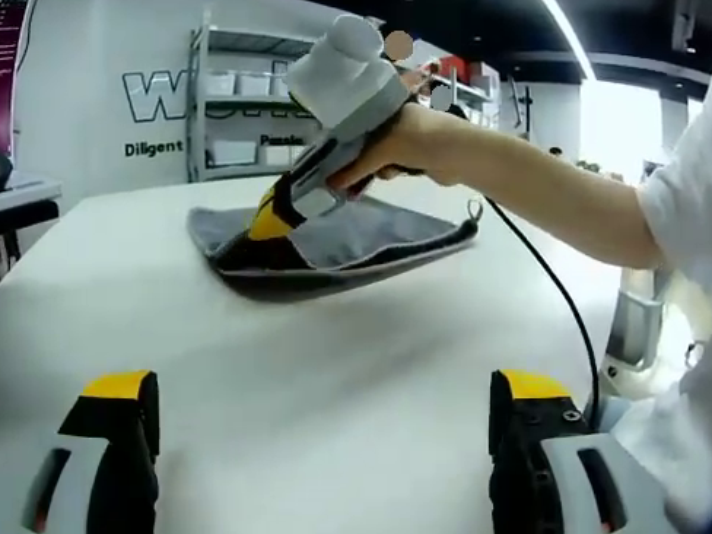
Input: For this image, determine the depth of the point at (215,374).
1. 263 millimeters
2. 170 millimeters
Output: 2.
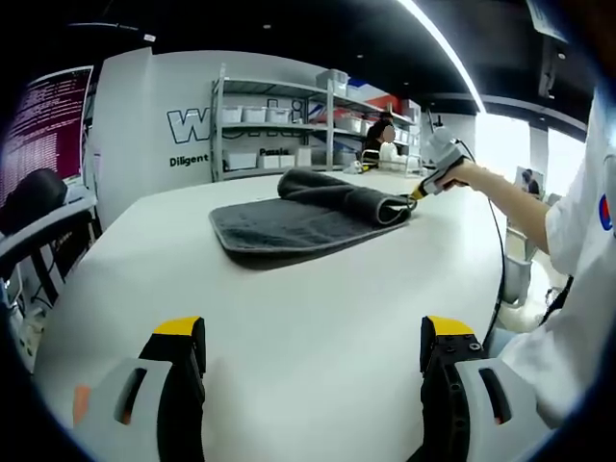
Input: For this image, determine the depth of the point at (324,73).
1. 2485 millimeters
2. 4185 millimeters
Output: 1.
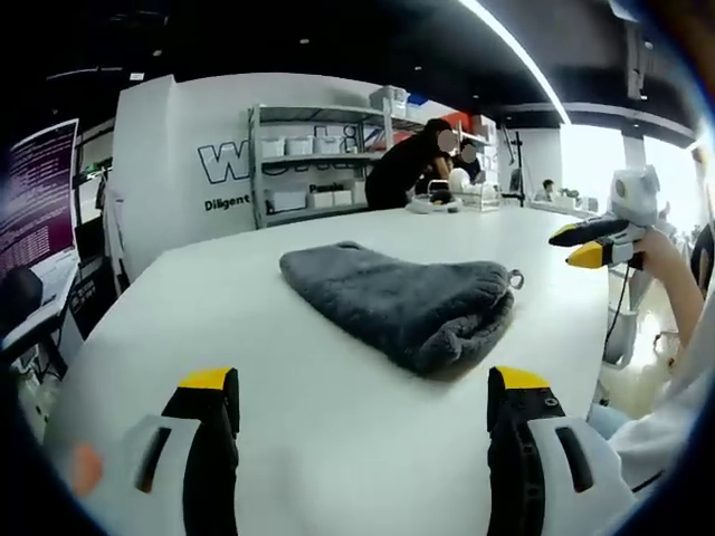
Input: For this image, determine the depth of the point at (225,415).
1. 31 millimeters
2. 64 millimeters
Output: 2.
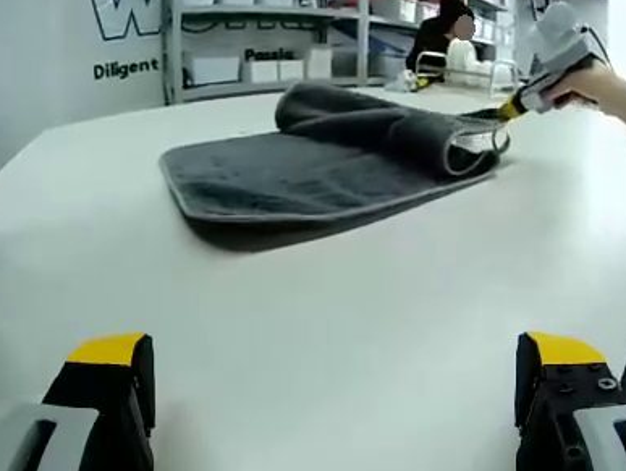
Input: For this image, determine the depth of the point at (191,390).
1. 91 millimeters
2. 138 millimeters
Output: 2.
